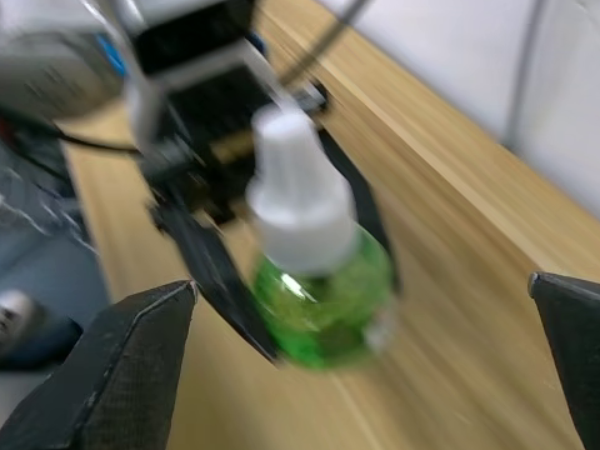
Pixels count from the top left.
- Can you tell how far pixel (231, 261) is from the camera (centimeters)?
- 15.9 centimeters from the camera.
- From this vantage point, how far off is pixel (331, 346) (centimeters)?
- 14.3 centimeters from the camera.
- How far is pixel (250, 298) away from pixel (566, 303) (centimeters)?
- Estimated: 9.2 centimeters.
